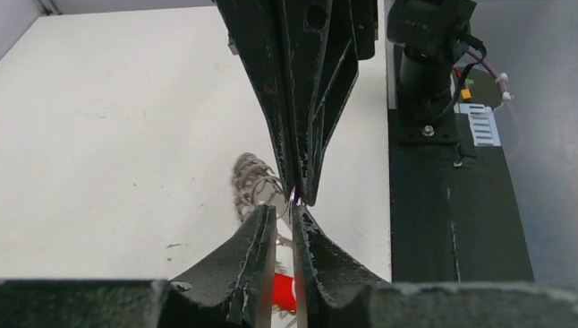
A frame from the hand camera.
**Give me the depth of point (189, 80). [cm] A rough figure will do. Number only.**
57

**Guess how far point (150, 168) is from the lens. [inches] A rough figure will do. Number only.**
19

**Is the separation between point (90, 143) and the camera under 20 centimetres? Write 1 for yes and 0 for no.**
0

